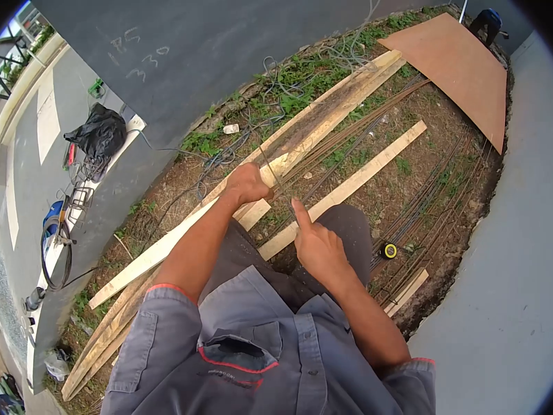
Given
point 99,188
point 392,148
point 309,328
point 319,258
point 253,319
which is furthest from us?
point 392,148

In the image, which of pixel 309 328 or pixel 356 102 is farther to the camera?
pixel 356 102

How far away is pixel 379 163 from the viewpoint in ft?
2.759

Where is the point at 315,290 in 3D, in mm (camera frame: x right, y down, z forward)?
(96, 199, 485)

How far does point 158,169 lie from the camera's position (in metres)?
0.793

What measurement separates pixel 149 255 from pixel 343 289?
1.936ft

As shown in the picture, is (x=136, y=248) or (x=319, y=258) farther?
(x=136, y=248)

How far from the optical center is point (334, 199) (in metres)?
0.811

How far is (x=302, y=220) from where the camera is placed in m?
0.389

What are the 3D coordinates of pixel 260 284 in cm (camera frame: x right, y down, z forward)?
(-3.7, 18.5, 49.0)

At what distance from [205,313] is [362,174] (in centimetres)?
76.1

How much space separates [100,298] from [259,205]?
887mm

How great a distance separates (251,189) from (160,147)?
497mm

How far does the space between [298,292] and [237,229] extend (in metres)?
0.280

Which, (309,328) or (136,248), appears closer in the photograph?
(309,328)

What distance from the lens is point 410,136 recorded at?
0.879 m

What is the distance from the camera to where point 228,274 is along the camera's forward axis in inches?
20.79

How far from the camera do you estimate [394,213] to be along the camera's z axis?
0.865 meters

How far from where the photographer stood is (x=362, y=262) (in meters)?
0.531

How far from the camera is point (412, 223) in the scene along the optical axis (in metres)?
0.853

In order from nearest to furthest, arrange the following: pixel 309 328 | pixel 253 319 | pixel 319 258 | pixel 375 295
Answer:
pixel 309 328 → pixel 319 258 → pixel 253 319 → pixel 375 295

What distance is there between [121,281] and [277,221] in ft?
2.241

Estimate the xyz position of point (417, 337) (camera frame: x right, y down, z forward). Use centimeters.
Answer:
(50.9, 44.8, 52.4)
